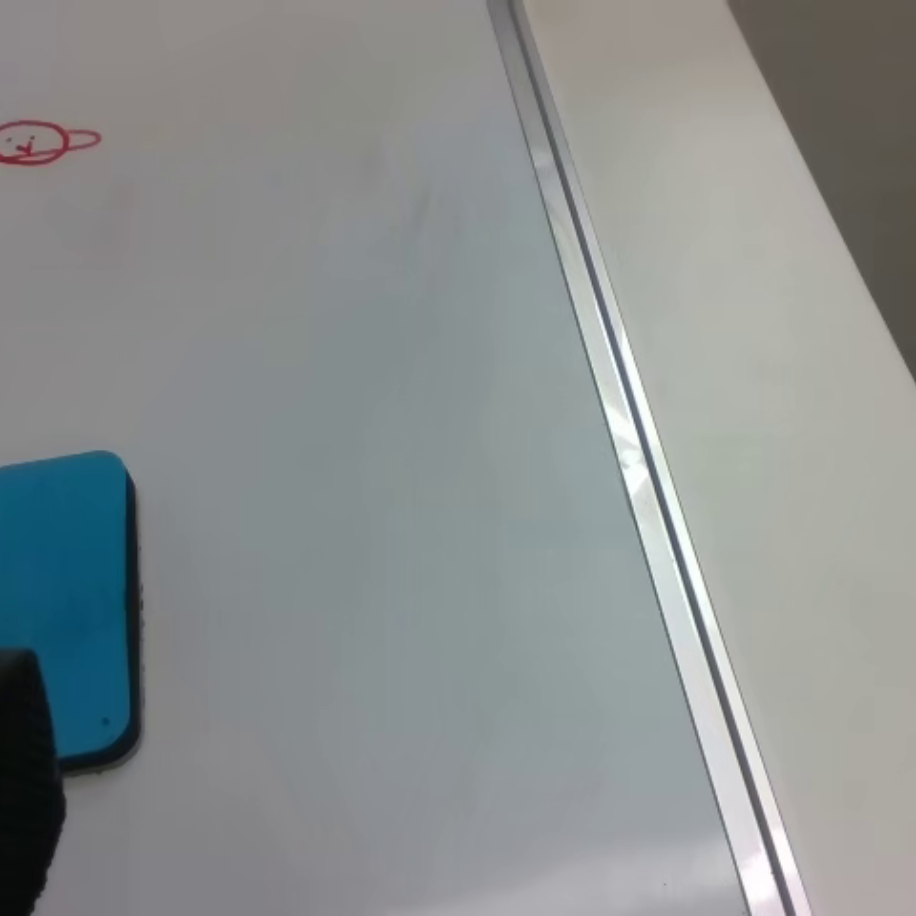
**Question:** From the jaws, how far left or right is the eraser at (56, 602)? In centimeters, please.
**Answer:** 15.8 centimeters left

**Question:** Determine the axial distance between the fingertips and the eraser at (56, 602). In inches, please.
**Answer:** ~10.0 inches

